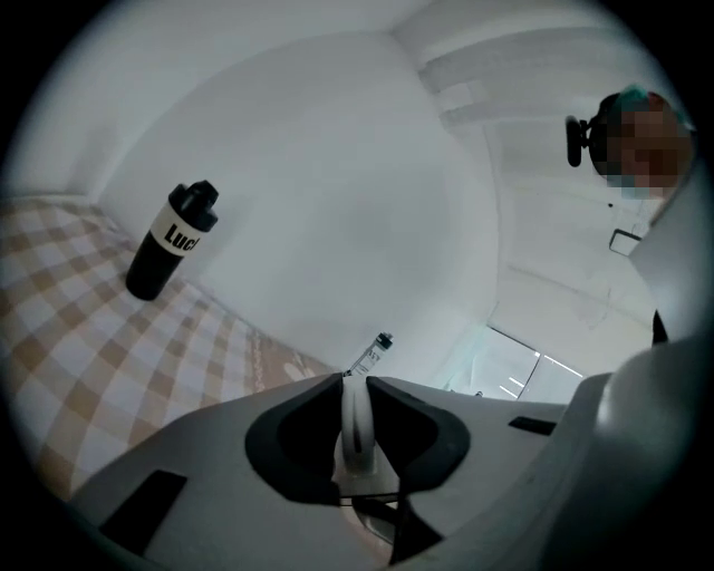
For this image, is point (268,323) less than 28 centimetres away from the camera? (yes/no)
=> No.
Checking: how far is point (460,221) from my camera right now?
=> 84.6 centimetres.
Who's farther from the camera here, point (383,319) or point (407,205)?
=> Point (383,319).
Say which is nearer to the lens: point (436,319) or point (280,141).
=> Point (280,141).
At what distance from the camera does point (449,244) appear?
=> 84.5 centimetres.
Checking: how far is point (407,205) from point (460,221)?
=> 47.0 centimetres.
